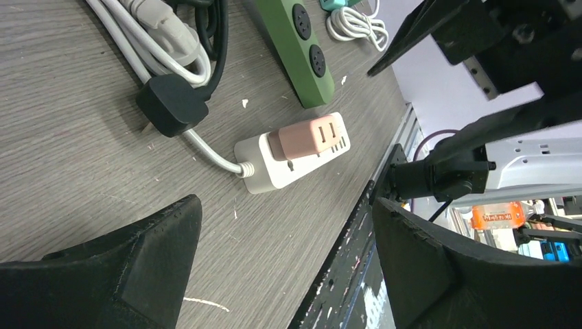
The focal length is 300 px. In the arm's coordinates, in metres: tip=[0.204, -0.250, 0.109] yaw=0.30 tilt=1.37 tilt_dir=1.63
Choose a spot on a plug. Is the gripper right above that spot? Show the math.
Plug: at (309, 139)
Spot straight below the gripper: (182, 225)
Offset right in the image ~ 0.052 m
Offset up in the image ~ 0.063 m
Image right, in the arm's axes = (cos(yaw), sin(yaw)) = (cos(0.30), sin(0.30)) = (0.955, 0.296)
Image up, in the arm's axes = (-sin(yaw), cos(yaw)) = (-0.296, 0.955)
Move = offset right * image right + offset up * image up = 0.052 * (0.955, 0.296) + 0.063 * (-0.296, 0.955) = (0.031, 0.076) m
New position = tip + move = (0.204, -0.250) + (0.031, 0.076) = (0.235, -0.174) m
Distance to move = sqrt(0.031**2 + 0.076**2) = 0.082 m
Lined up (within 0.02 m)? 0.082 >= 0.02, so no
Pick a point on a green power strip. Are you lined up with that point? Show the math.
Green power strip: at (305, 51)
Spot straight below the gripper: (182, 225)
Offset right in the image ~ 0.086 m
Offset up in the image ~ 0.189 m
Image right, in the arm's axes = (cos(yaw), sin(yaw)) = (cos(0.30), sin(0.30)) = (0.955, 0.296)
Image up, in the arm's axes = (-sin(yaw), cos(yaw)) = (-0.296, 0.955)
Move = offset right * image right + offset up * image up = 0.086 * (0.955, 0.296) + 0.189 * (-0.296, 0.955) = (0.026, 0.206) m
New position = tip + move = (0.204, -0.250) + (0.026, 0.206) = (0.230, -0.044) m
Distance to move = sqrt(0.026**2 + 0.206**2) = 0.208 m
Lined up (within 0.02 m)? 0.208 >= 0.02, so no
